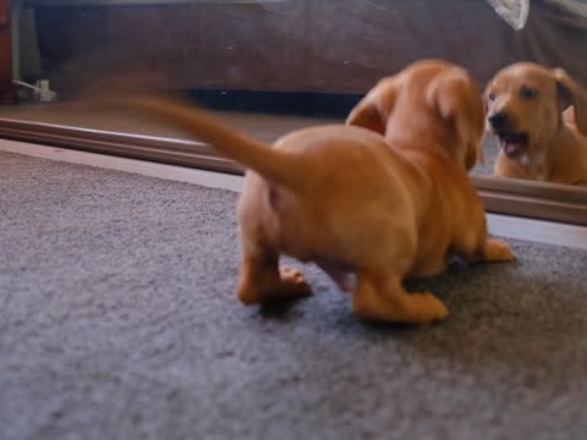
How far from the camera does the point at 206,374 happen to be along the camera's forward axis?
560mm

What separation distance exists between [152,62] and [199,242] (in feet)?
1.32

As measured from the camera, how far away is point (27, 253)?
849mm

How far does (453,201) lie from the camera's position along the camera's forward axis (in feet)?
2.58

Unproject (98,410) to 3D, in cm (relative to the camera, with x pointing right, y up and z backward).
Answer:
(-13, -12, -50)

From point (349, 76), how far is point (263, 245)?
1.56 meters

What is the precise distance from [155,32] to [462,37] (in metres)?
0.86

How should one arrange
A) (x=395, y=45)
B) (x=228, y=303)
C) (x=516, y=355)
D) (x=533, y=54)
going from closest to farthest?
(x=516, y=355) < (x=228, y=303) < (x=533, y=54) < (x=395, y=45)

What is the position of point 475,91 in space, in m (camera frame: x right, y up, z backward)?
(0.19, 0.13, -0.79)

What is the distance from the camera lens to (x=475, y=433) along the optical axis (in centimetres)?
49

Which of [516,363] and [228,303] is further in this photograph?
[228,303]

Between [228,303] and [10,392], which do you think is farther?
[228,303]

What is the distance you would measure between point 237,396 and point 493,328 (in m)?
0.26

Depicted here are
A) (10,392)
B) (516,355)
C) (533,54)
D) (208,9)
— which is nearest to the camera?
(10,392)

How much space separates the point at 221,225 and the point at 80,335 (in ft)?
1.36

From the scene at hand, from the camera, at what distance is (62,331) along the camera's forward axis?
2.07ft

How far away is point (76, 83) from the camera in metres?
1.14

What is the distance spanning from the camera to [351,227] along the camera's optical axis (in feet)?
2.03

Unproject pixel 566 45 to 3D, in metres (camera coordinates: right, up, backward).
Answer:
(0.51, 0.33, -1.45)

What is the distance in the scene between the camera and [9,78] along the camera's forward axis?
9.16 ft

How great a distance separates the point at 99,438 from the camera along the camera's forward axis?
0.47 m

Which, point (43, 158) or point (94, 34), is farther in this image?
point (94, 34)

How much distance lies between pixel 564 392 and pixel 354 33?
1.72 meters
